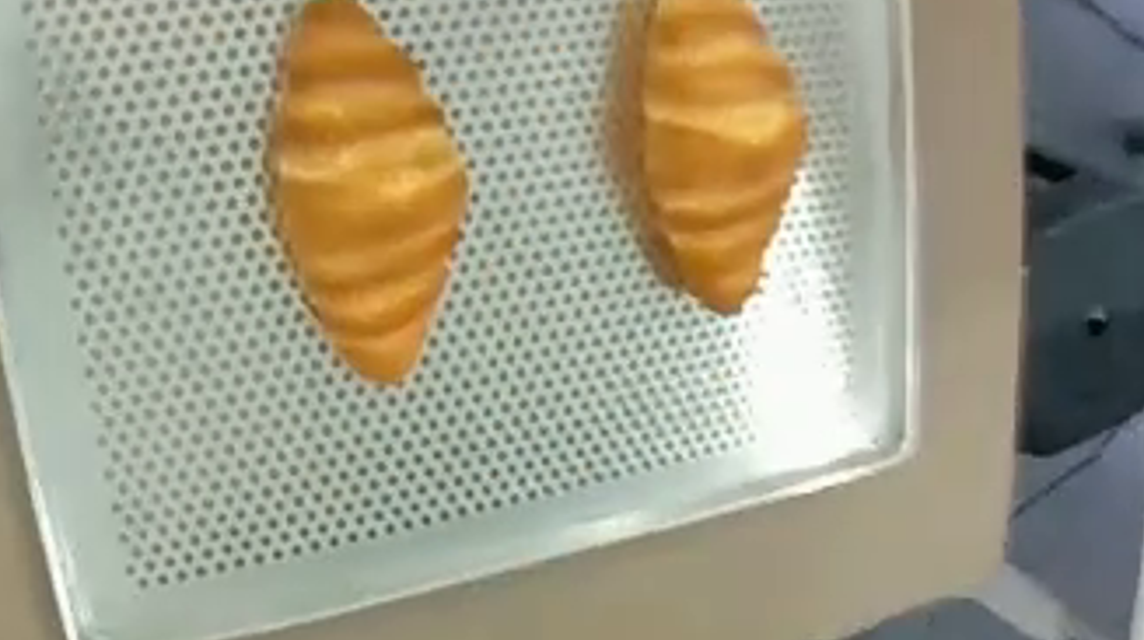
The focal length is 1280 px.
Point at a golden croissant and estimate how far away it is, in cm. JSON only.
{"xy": [372, 187], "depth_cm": 44.8}
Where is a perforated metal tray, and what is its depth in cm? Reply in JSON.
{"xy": [225, 484], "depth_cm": 50.7}
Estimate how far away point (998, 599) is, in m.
1.050
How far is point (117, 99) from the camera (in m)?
0.458
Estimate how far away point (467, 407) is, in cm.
53.2
